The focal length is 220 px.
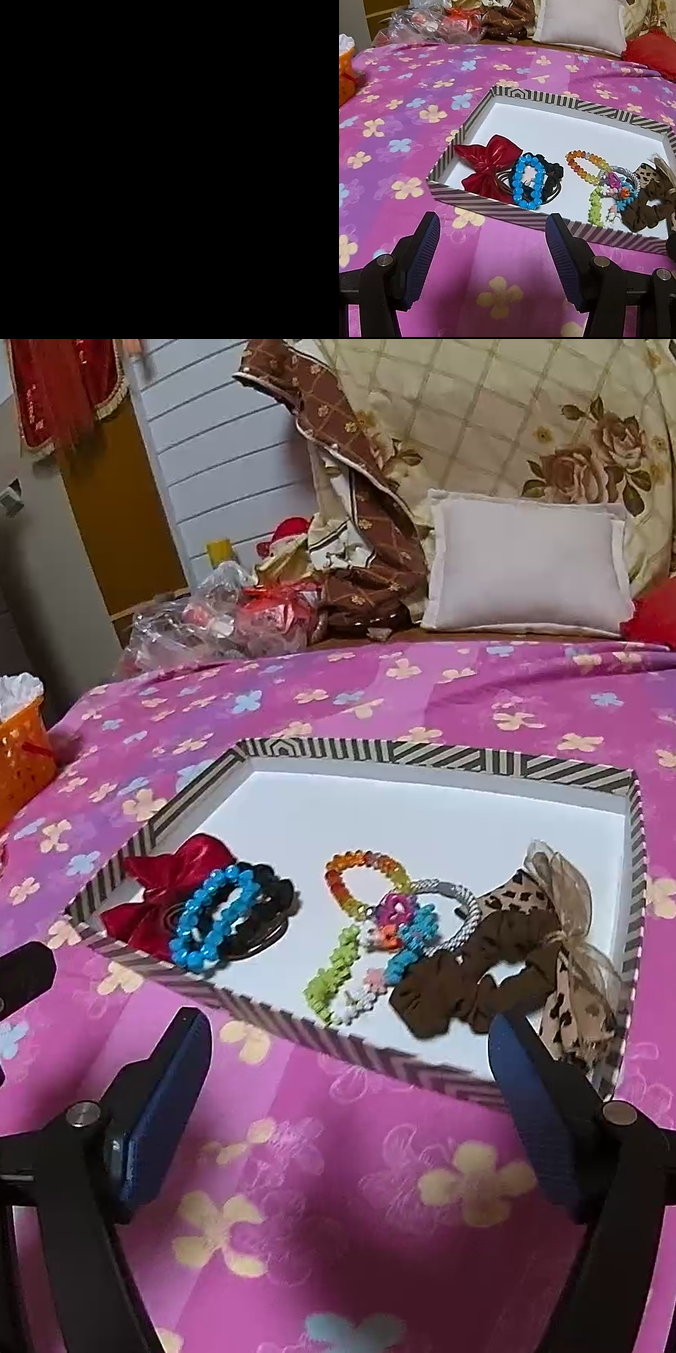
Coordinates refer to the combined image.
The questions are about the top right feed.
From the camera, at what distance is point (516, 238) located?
0.22 metres

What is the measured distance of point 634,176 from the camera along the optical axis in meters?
0.27

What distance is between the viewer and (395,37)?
662 millimetres

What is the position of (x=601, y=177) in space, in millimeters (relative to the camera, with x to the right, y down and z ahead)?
(124, 12, 277)

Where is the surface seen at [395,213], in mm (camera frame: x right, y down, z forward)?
(-131, 54, 236)

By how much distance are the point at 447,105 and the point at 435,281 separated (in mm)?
287

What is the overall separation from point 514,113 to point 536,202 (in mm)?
190

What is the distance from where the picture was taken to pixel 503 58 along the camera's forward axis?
1.827 ft

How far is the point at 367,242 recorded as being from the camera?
0.679 ft

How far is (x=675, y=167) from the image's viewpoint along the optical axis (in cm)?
27.8

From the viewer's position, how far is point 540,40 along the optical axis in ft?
2.61

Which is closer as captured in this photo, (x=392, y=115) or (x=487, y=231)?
(x=487, y=231)

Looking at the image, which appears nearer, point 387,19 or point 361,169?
point 361,169

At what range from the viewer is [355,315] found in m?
0.15

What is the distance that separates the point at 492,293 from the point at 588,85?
18.04 inches

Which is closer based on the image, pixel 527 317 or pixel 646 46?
pixel 527 317

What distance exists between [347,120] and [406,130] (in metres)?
0.16

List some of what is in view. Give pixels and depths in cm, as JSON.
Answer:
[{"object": "striped tray", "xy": [655, 124], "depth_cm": 32.1}]
